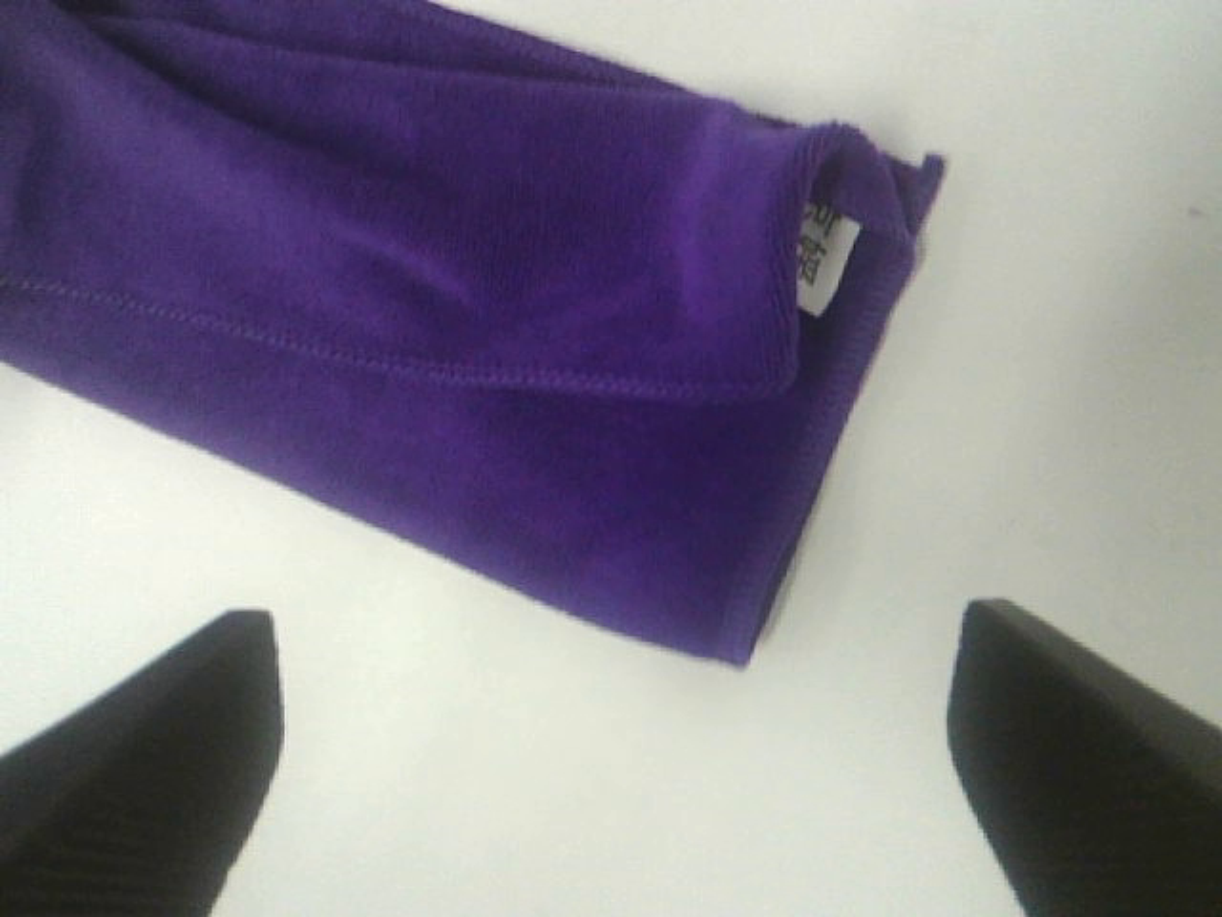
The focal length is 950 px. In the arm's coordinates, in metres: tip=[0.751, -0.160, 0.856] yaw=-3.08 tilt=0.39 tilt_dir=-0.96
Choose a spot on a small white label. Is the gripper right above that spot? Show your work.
Small white label: pixel (825, 258)
Spot straight below the gripper: (695, 541)
Gap right in the image ≈ 0.029 m
Gap up in the image ≈ 0.065 m
Image right, in the arm's axes = (cos(yaw), sin(yaw)) = (cos(-3.08), sin(-3.08)) = (-0.998, -0.062)
Image up, in the arm's axes = (-sin(yaw), cos(yaw)) = (0.062, -0.998)
Move = gap right * image right + gap up * image up = 0.029 * (-0.998, -0.062) + 0.065 * (0.062, -0.998) = (-0.025, -0.067) m
New position = tip + move = (0.751, -0.160) + (-0.025, -0.067) = (0.726, -0.227) m
Distance to move = sqrt((-0.025)^2 + (-0.067)^2) = 0.072 m
Lined up (within 0.02 m)? 0.072 >= 0.02, so no
